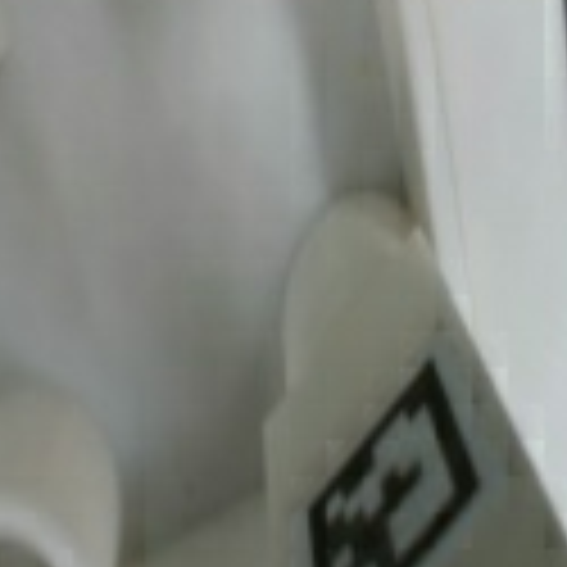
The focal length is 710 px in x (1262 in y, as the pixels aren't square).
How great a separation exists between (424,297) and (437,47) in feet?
0.077

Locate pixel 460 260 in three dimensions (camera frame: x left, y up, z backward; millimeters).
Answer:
(-30, 2, -118)

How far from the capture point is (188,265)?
0.468ft

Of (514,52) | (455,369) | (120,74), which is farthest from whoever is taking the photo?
(120,74)

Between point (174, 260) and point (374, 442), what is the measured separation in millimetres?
61

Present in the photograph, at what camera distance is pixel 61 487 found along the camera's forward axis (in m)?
0.130

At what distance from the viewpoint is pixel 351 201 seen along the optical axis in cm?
14.0

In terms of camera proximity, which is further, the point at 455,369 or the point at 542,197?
the point at 542,197

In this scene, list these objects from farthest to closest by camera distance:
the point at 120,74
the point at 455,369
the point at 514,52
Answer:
the point at 120,74 → the point at 514,52 → the point at 455,369

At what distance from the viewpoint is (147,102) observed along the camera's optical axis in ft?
0.446

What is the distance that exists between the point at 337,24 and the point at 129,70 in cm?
3.9

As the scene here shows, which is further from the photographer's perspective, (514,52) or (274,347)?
(274,347)

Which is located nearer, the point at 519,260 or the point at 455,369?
the point at 455,369

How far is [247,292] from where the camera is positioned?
14.4 centimetres

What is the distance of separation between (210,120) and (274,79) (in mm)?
13

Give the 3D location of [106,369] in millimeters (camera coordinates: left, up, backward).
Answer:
(35, -10, -145)

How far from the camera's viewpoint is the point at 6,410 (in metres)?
0.140

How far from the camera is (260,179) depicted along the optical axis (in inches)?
5.53

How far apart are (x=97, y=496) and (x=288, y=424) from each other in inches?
1.79

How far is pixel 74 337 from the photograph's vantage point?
0.144 meters

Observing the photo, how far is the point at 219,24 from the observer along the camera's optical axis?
134 millimetres

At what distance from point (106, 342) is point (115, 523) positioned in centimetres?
2.0

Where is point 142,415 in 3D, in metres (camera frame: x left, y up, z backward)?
(0.028, -0.015, -0.148)
